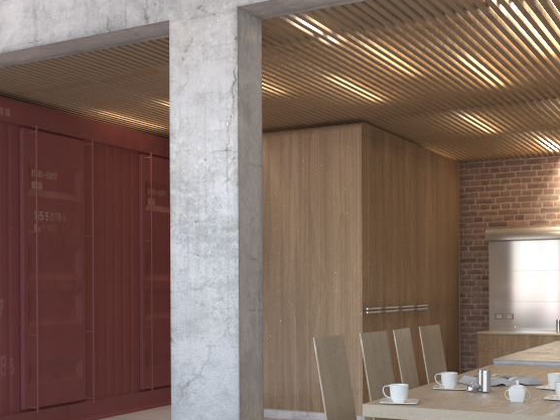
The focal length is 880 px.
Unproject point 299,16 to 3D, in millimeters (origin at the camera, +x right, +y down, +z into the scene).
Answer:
(122, -1277, 6045)

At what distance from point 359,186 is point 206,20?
13.1 feet

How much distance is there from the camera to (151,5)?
610cm

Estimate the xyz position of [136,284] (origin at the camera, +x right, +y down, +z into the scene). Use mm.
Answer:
(-1584, 821, 9625)

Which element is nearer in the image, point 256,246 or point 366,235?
point 256,246

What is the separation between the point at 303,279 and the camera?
973 centimetres

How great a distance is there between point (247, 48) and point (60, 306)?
3781mm

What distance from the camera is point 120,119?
941 cm

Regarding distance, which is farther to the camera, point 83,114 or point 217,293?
point 83,114

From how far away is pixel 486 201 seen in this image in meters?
12.9

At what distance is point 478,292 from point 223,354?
7.90 meters

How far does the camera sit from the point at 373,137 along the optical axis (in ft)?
32.5

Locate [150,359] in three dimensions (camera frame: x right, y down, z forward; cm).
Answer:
(-146, 168, 977)

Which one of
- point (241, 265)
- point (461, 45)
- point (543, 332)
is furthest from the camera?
point (543, 332)

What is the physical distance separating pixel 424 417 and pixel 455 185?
8.87m

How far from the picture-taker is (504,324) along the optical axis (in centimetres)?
1225

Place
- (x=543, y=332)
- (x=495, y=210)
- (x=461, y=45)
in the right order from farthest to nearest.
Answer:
(x=495, y=210) > (x=543, y=332) > (x=461, y=45)

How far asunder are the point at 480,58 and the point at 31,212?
13.7 feet

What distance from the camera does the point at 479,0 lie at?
5866mm

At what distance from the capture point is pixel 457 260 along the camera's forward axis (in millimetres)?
12744

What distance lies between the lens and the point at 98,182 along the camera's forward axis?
9.13 m

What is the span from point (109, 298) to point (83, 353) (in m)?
0.73
